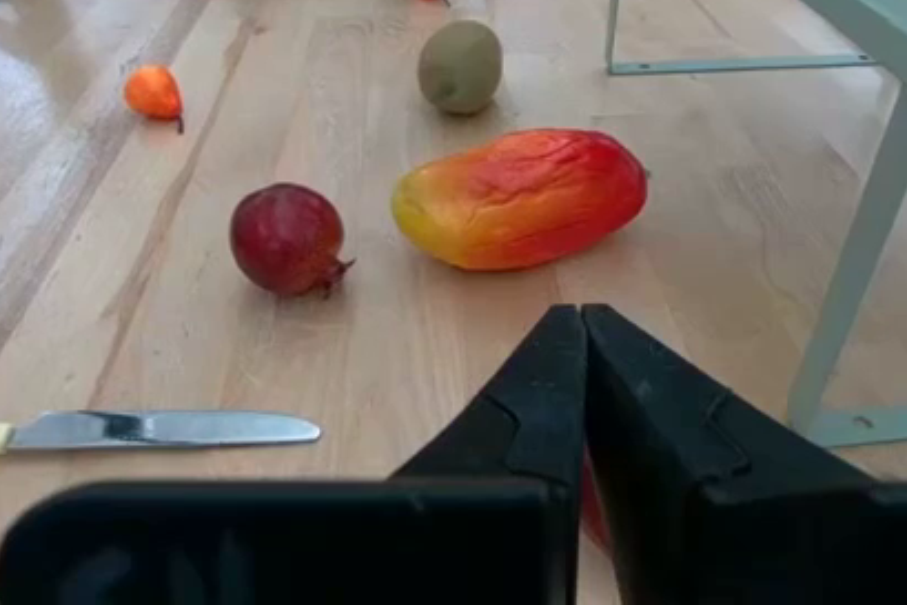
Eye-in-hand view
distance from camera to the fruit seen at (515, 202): 12.5 inches
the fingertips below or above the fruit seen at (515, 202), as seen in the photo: below
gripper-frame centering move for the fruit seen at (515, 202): left: 0.3 inches, down: 2.1 inches
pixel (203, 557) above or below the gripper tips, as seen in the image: below
